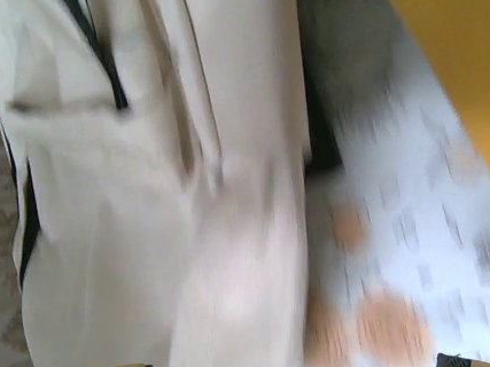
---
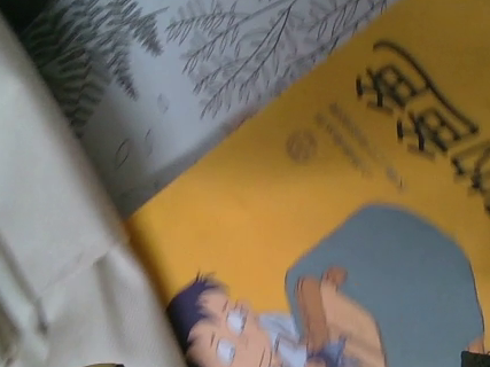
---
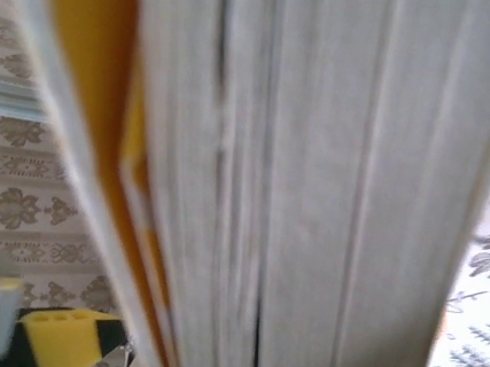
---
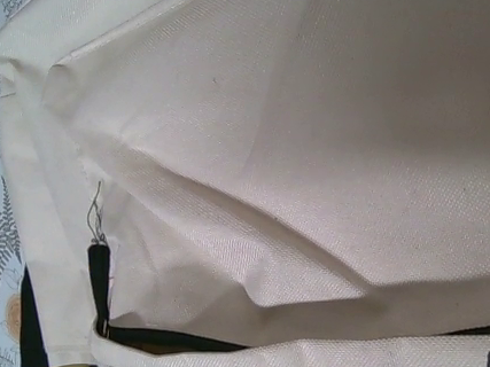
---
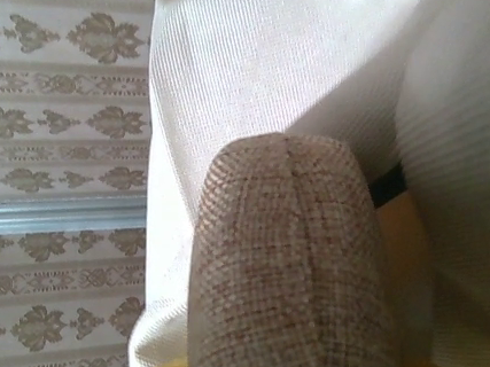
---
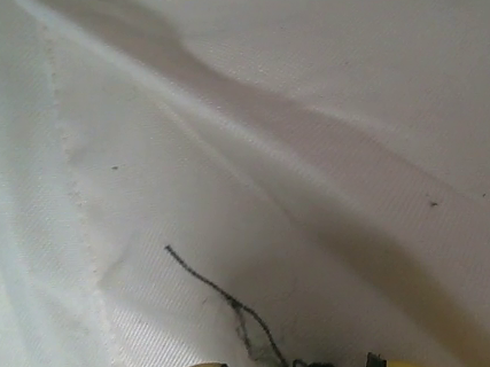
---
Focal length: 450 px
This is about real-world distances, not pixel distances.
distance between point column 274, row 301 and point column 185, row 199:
40 mm
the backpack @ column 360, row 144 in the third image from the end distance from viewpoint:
147 mm
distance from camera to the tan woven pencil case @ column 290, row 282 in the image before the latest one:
56 mm
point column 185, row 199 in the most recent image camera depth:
111 mm
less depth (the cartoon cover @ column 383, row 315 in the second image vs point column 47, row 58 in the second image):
the cartoon cover @ column 383, row 315 in the second image
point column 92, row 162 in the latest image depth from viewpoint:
118 mm
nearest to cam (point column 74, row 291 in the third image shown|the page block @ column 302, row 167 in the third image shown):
the page block @ column 302, row 167 in the third image shown
